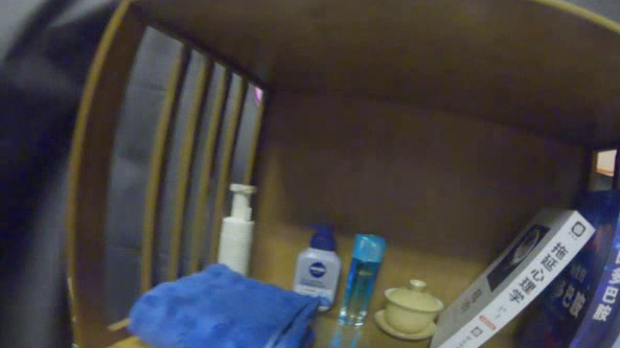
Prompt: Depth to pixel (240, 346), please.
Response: 24.4 cm

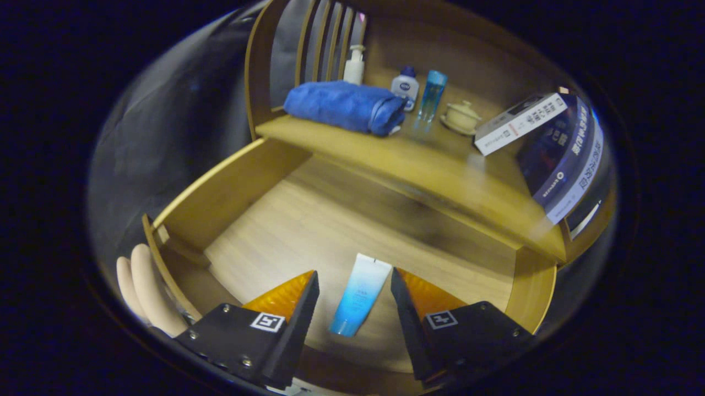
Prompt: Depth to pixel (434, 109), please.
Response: 30.4 cm

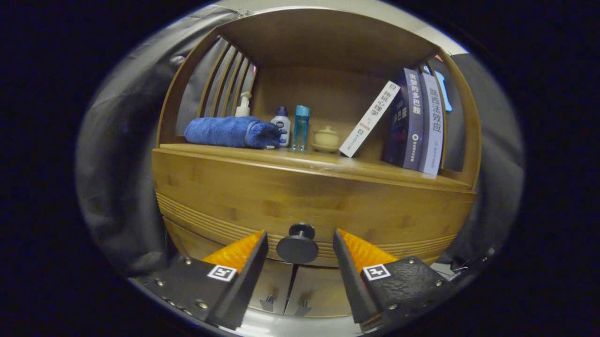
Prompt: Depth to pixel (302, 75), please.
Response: 43.7 cm

